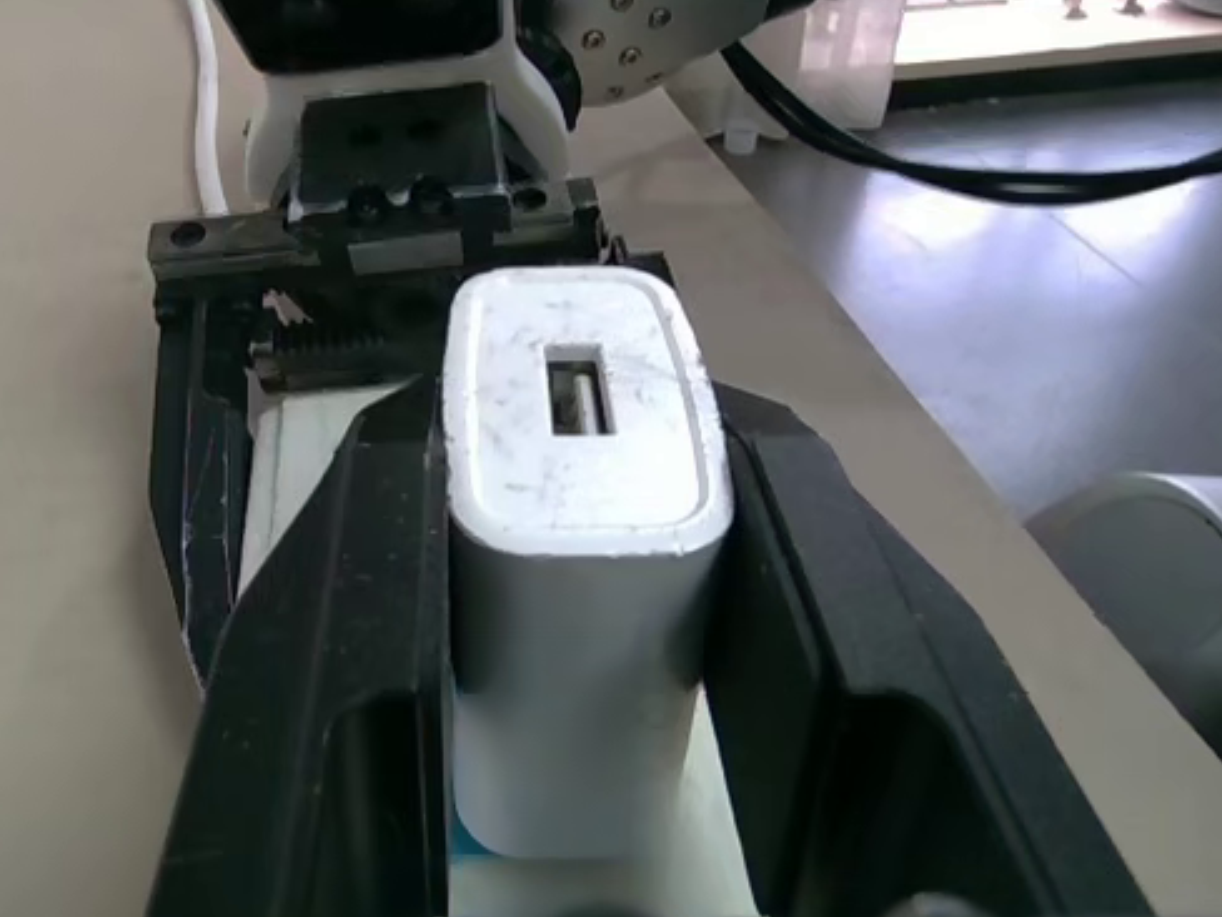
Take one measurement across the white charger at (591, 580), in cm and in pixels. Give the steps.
Real size ≈ 5.9 cm
Edges: (582, 266), (599, 857)
Size in the image = √((599 − 582)² + (857 − 266)²) = 591 px
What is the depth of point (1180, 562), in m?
0.304
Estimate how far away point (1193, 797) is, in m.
0.146
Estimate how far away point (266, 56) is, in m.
0.160
